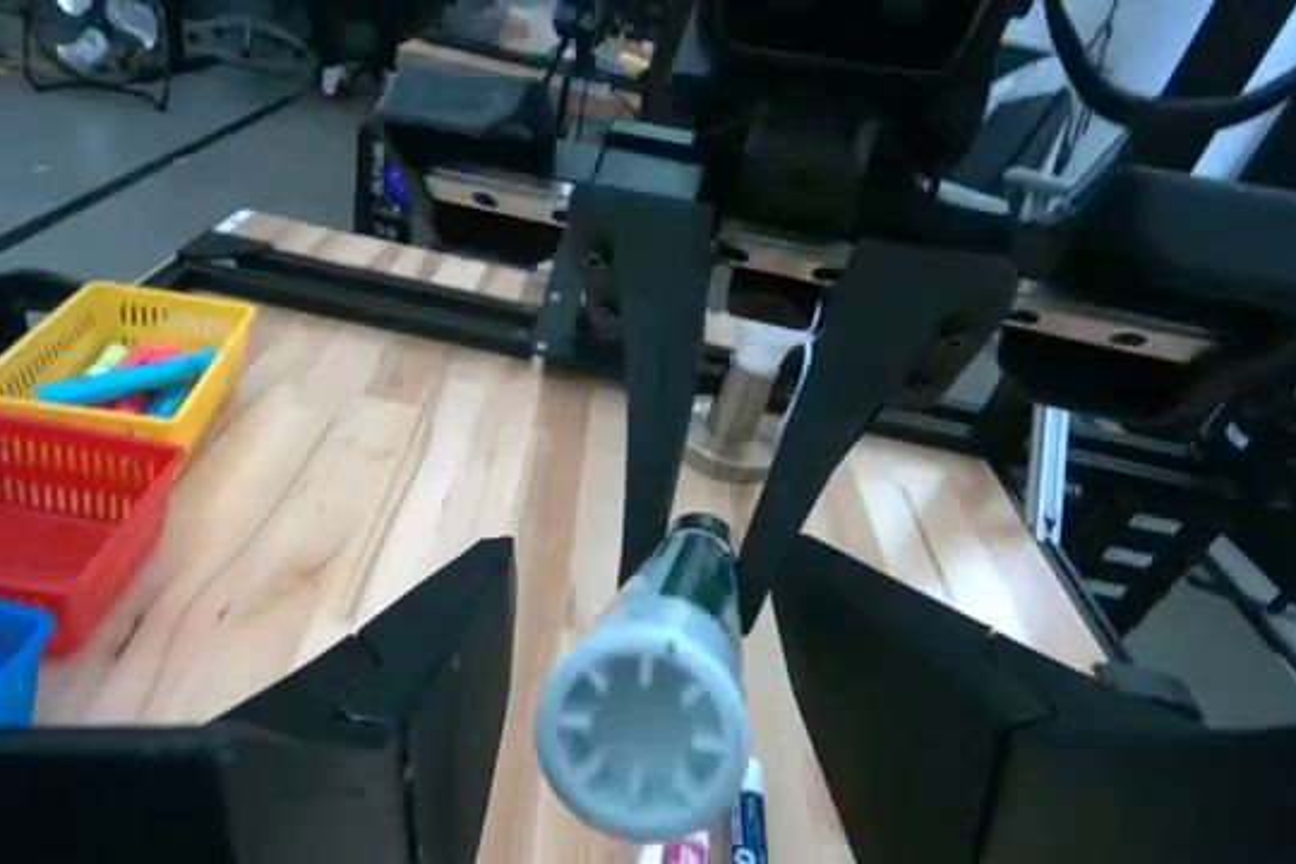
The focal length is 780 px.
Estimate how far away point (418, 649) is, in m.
0.071
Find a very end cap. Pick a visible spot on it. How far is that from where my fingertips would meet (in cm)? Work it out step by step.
Where the fingertips would meet: pixel (653, 575), depth: about 11.0 cm
Very end cap: pixel (634, 718), depth: about 7.0 cm
Forward = object depth - fingertip depth = 7.0 - 11.0 = -4.0 cm
Right of the fingertips: about -0.5 cm
Down from the fingertips: about 0.6 cm
Straight-line distance = sqrt(forward^2 + right^2 + down^2) = sqrt((-4.0)^2 + (-0.5)^2 + 0.6^2) = 4.1 cm
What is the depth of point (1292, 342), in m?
0.136
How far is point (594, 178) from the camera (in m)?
0.151
